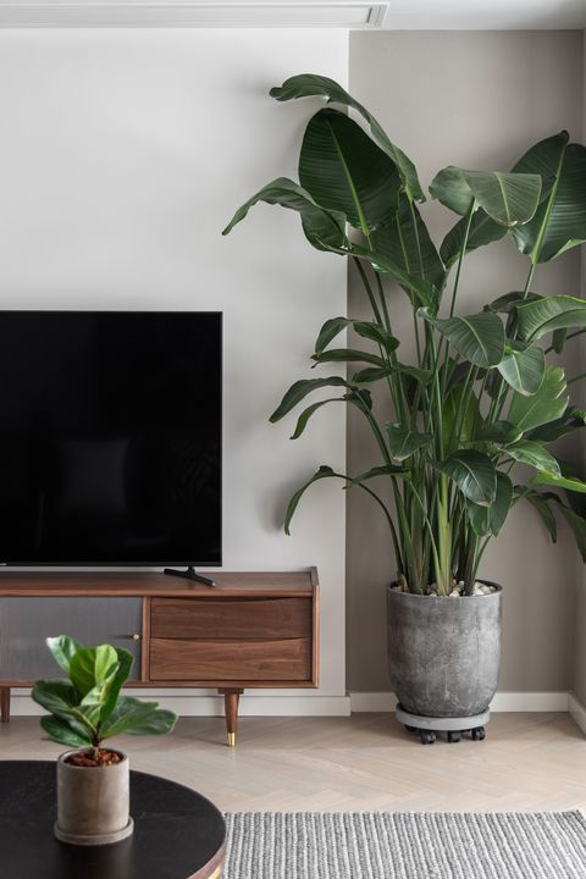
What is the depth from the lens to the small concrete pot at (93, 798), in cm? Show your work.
Edge pixels: (81, 753), (81, 846)
True size across the view ≈ 16.2 cm
Size in the image = 846 − 753 = 93 px
Focal length ≈ 1050 px
Distance from the camera = focal length × true size ÷ size in the image = 1050 × 16.2 ÷ 93 = 182.9 cm
